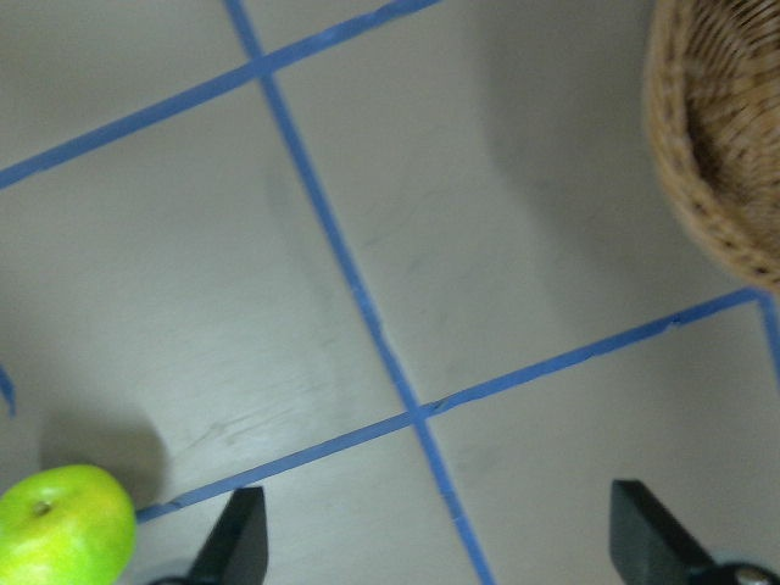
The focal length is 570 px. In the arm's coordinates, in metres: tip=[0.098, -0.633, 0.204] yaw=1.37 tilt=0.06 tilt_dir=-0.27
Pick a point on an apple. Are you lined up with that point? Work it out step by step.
Apple: at (66, 517)
Spot straight below the gripper: (412, 328)
Gap right in the picture ≈ -0.207 m
Gap up in the picture ≈ -0.099 m
Picture right, in the arm's axes = (cos(yaw), sin(yaw)) = (cos(1.37), sin(1.37)) = (0.199, 0.980)
Picture up, in the arm's axes = (-sin(yaw), cos(yaw)) = (-0.980, 0.199)
Move = gap right × picture right + gap up × picture up = -0.207 × (0.199, 0.980) + (-0.099) × (-0.980, 0.199) = (0.056, -0.223) m
Target = tip + move = (0.098, -0.633) + (0.056, -0.223) = (0.154, -0.856) m
Length of the move = √(0.056² + (-0.223)²) = 0.230 m
Lined up (within 0.02 m)? 0.230 ≥ 0.02, so no
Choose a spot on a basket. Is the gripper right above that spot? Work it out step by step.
Basket: at (713, 54)
Spot straight below the gripper: (412, 328)
Gap right in the picture ≈ 0.174 m
Gap up in the picture ≈ 0.158 m
Picture right, in the arm's axes = (cos(yaw), sin(yaw)) = (cos(1.37), sin(1.37)) = (0.199, 0.980)
Picture up, in the arm's axes = (-sin(yaw), cos(yaw)) = (-0.980, 0.199)
Move = gap right × picture right + gap up × picture up = 0.174 × (0.199, 0.980) + 0.158 × (-0.980, 0.199) = (-0.120, 0.202) m
Target = tip + move = (0.098, -0.633) + (-0.120, 0.202) = (-0.022, -0.431) m
Length of the move = √((-0.120)² + 0.202²) = 0.235 m
Lined up (within 0.02 m)? 0.235 ≥ 0.02, so no
